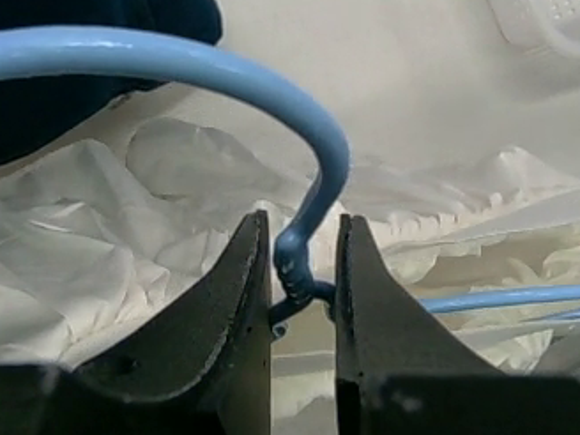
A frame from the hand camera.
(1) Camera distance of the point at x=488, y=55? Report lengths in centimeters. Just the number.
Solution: 60.4
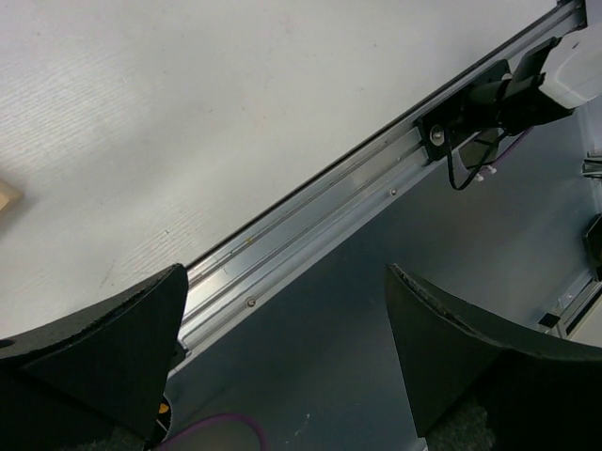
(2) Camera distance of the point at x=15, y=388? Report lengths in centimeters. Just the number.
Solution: 6.0
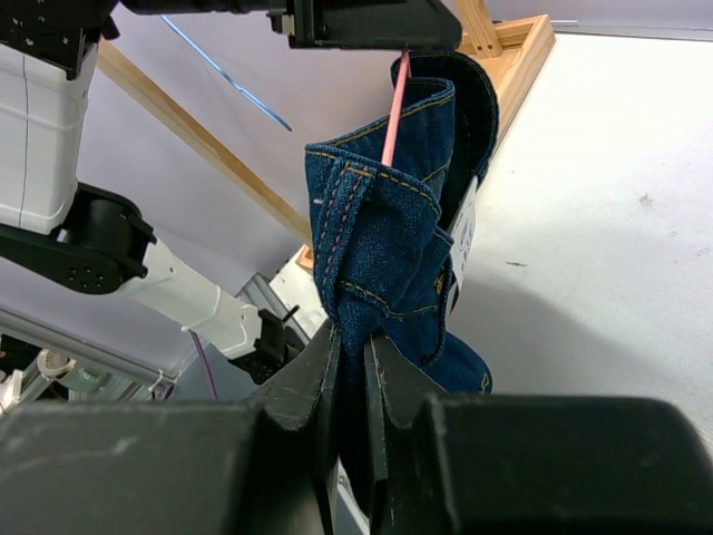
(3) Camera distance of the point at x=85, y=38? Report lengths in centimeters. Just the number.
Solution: 28.3
